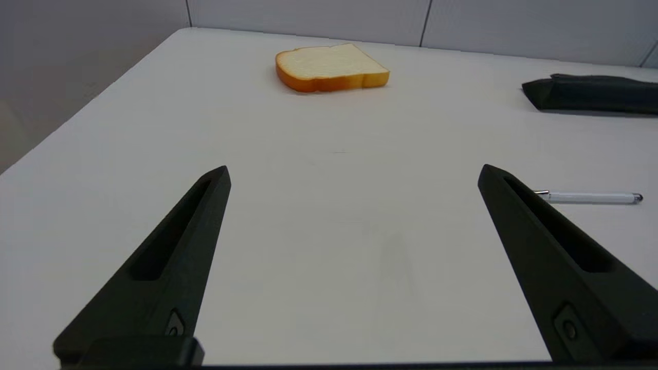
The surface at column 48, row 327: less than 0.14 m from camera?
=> Nope.
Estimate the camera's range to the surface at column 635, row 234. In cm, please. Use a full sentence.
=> From where the picture was taken, the surface at column 635, row 234 is about 27.2 cm away.
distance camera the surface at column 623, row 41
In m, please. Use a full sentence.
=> The z-distance from the camera to the surface at column 623, row 41 is 0.577 m.
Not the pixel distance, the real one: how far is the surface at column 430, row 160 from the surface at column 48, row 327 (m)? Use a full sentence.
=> The segment joining the surface at column 430, row 160 and the surface at column 48, row 327 has a length of 0.310 m.
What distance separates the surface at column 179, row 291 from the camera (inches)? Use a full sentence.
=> The surface at column 179, row 291 appears at a camera distance of 3.0 in.
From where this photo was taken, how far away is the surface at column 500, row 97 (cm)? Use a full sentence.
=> In camera coordinates, the surface at column 500, row 97 has a depth of 45.2 cm.
